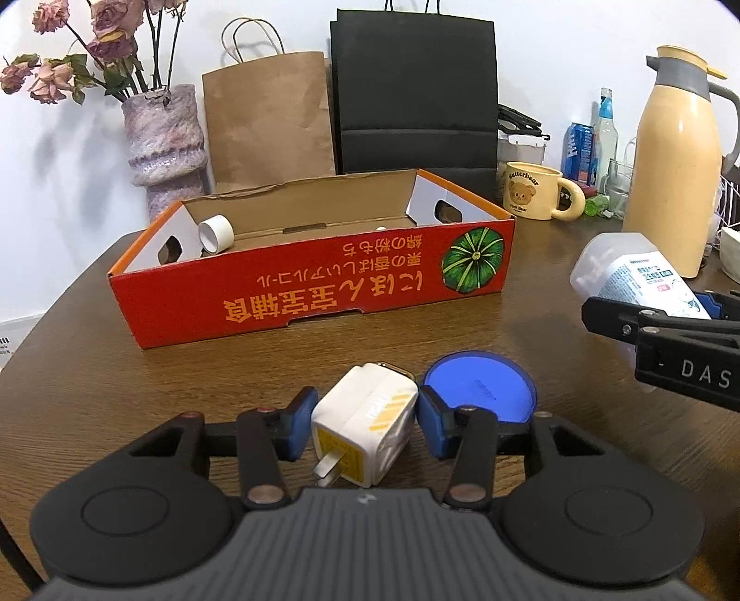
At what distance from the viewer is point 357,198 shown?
1.471ft

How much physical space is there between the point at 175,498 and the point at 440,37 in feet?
1.904

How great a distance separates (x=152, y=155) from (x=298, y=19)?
33.4 centimetres

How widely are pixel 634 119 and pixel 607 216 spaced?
40.6 cm

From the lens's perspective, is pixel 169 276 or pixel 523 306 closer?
pixel 169 276

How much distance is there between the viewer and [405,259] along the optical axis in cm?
25.6

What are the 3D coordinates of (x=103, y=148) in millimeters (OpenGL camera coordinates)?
(-511, 310, -466)

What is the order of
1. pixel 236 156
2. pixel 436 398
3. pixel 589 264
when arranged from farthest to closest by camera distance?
pixel 236 156 → pixel 589 264 → pixel 436 398

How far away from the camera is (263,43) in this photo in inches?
17.31

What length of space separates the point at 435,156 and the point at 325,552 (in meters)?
0.537

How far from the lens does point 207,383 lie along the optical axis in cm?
21.4

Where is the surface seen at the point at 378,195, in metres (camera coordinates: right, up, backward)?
(0.014, 0.153, -0.453)

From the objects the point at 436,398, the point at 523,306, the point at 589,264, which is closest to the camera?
the point at 436,398

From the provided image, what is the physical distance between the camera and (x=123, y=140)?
471mm

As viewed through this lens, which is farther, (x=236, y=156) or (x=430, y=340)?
(x=236, y=156)

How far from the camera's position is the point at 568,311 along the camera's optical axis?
271 mm

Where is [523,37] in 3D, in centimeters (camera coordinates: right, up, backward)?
(31.1, 54.4, -47.8)

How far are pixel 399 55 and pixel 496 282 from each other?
0.372m

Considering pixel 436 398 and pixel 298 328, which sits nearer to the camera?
pixel 436 398

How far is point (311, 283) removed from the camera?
0.814 ft

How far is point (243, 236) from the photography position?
43.6 centimetres

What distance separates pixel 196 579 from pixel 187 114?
22.13 inches

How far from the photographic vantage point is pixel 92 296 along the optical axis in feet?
1.087
